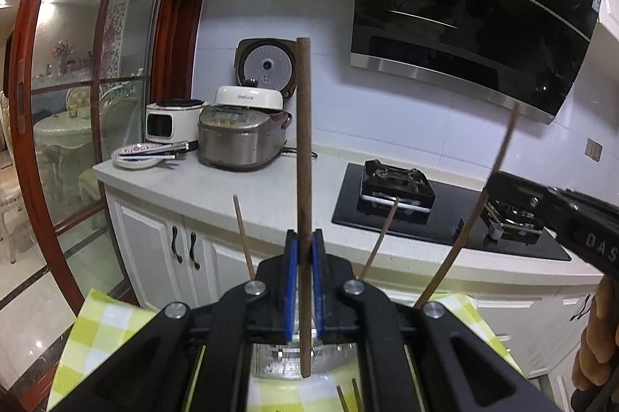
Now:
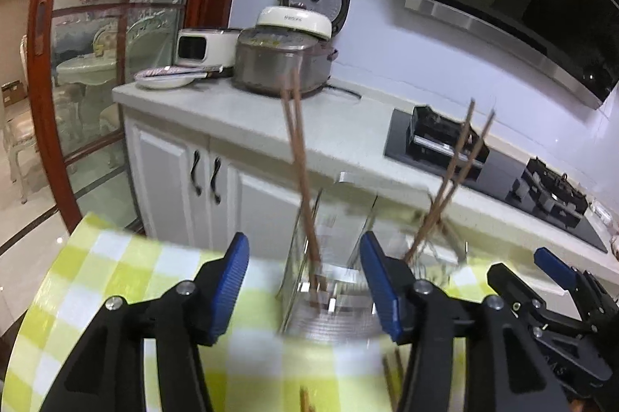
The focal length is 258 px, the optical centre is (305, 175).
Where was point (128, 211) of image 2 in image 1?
[114, 271]
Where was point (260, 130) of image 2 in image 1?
[225, 211]
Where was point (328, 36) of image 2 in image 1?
[279, 108]
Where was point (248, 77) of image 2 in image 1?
[211, 155]
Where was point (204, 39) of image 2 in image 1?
[169, 117]
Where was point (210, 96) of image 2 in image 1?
[180, 173]
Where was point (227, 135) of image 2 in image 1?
[198, 216]
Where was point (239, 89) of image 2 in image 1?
[205, 165]
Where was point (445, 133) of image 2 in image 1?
[392, 188]
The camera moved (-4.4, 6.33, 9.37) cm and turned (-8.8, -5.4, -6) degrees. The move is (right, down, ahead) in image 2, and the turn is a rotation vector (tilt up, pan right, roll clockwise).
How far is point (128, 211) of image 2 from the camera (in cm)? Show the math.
Match in image 1: (114, 271)
Lens distortion: too large to triangulate
Estimated depth ≈ 103.3 cm
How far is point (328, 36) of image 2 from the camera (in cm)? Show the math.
Match in image 1: (279, 108)
Lens distortion: too large to triangulate
Estimated depth ≈ 66.6 cm
